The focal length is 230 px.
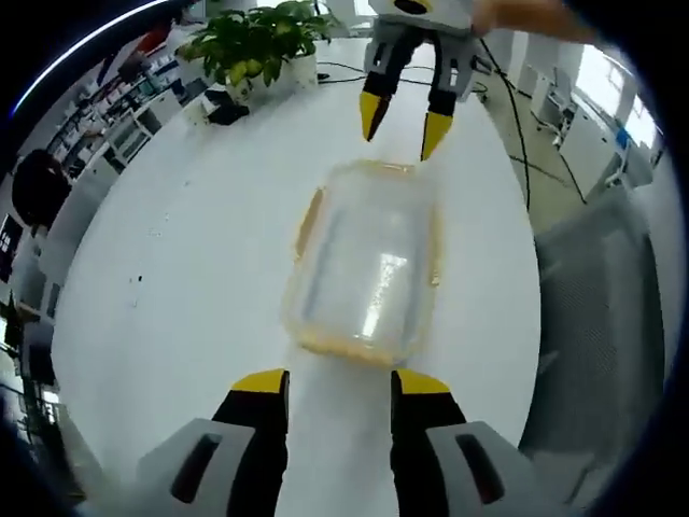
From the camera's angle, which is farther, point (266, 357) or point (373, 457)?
point (266, 357)

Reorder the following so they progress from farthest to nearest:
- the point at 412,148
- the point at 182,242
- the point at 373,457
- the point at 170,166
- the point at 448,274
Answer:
the point at 170,166, the point at 412,148, the point at 182,242, the point at 448,274, the point at 373,457

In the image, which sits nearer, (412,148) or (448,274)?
(448,274)

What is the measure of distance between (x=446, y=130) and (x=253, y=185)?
0.921 ft

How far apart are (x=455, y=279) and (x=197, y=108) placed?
2.293ft

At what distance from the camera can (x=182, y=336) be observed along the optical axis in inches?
9.00

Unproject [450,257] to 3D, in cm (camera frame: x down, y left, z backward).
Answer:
(-1.0, -12.5, -23.9)

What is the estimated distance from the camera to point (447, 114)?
0.142 m

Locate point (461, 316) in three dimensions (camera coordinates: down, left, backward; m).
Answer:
(0.052, -0.126, -0.210)

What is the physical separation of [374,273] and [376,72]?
0.203 metres

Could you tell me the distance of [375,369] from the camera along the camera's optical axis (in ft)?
0.652

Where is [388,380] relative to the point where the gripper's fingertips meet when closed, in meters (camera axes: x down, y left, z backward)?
(0.057, -0.047, -0.069)

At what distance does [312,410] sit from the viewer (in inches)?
7.33

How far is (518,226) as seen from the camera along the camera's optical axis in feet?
0.810

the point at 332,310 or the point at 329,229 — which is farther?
the point at 329,229

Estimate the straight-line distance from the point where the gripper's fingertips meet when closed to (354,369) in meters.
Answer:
0.092

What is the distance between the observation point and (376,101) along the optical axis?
16.4 cm

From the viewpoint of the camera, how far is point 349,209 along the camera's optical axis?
27.9 cm

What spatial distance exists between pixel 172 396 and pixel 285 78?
2.265 feet

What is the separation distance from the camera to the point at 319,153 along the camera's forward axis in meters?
0.335

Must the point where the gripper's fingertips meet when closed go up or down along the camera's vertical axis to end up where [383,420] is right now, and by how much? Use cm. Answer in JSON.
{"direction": "down", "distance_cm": 9.4}

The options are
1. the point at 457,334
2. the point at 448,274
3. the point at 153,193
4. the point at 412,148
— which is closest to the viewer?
the point at 457,334

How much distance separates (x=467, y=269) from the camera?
0.757 ft

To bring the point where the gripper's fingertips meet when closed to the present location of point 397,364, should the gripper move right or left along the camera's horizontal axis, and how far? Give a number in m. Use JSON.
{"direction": "right", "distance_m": 0.057}

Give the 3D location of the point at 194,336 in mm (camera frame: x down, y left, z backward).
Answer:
(86, 180, -228)

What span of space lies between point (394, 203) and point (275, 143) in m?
0.255

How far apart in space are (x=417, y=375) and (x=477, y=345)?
14.4cm
